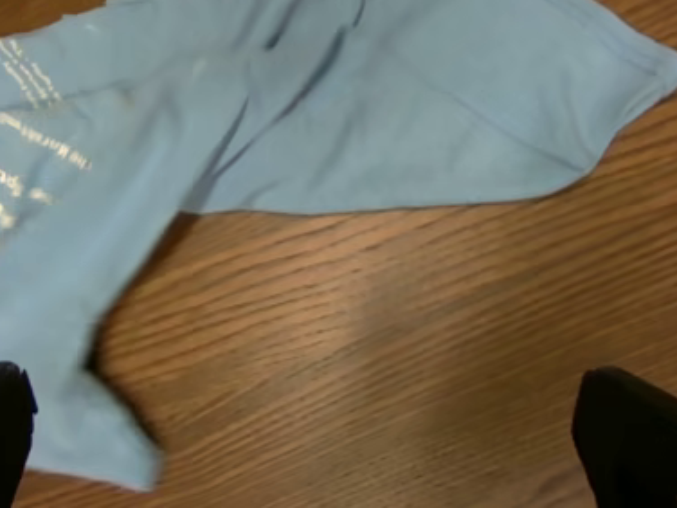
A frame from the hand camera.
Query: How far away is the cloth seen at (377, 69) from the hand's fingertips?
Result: ~254 mm
